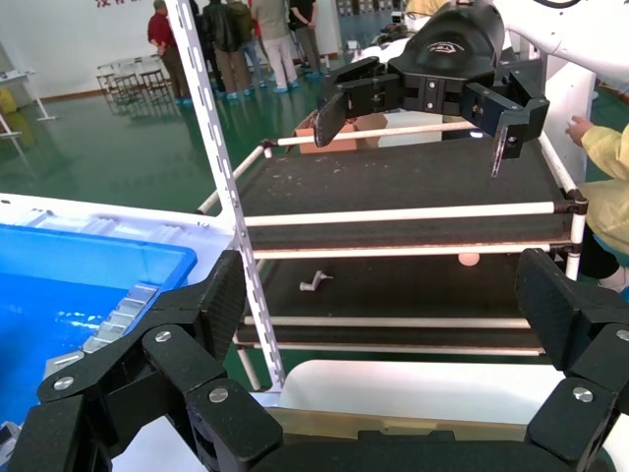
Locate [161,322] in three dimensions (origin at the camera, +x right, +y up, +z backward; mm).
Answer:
(-40, -23, -117)

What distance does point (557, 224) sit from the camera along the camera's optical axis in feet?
3.434

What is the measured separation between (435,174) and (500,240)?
379 mm

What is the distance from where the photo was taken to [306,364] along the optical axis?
821 mm

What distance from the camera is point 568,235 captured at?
1.030 m

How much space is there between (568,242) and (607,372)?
1.107 meters

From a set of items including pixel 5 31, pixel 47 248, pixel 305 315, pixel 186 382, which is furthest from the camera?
pixel 5 31

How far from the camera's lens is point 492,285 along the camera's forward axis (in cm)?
144.1

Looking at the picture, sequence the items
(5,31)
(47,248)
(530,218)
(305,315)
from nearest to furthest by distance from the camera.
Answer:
(47,248) < (530,218) < (305,315) < (5,31)

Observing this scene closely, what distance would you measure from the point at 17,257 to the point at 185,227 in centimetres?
22.1

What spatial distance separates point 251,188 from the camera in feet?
5.411

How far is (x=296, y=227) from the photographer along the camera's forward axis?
4.121 ft

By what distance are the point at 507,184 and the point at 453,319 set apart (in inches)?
17.78

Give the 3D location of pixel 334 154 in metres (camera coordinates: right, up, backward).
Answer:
(0.088, 0.340, -1.798)

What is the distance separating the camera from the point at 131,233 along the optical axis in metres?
0.706

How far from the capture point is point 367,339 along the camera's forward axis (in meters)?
1.393

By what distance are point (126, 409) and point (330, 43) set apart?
240.59 inches

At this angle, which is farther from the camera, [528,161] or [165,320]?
[528,161]

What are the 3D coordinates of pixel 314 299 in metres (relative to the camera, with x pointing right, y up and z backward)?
(0.002, -0.232, -1.569)

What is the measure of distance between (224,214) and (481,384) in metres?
0.516

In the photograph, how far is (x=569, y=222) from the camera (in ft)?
3.417

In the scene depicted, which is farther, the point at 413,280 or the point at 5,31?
the point at 5,31

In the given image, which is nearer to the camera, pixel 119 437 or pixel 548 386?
pixel 119 437
